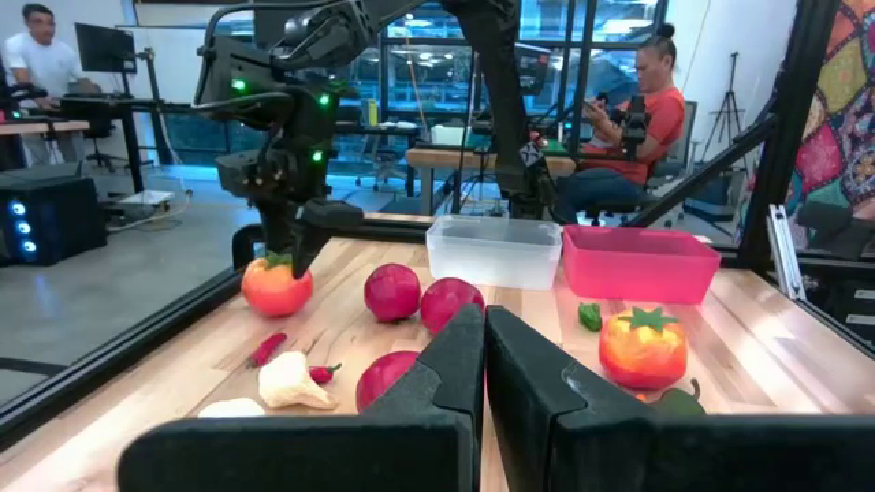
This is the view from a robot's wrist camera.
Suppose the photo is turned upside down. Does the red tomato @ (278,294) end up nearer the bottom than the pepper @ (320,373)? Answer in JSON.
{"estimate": "yes"}

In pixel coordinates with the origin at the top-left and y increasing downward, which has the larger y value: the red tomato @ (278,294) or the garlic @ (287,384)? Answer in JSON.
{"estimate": "the garlic"}

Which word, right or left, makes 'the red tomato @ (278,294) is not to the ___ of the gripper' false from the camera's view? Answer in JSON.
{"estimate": "left"}

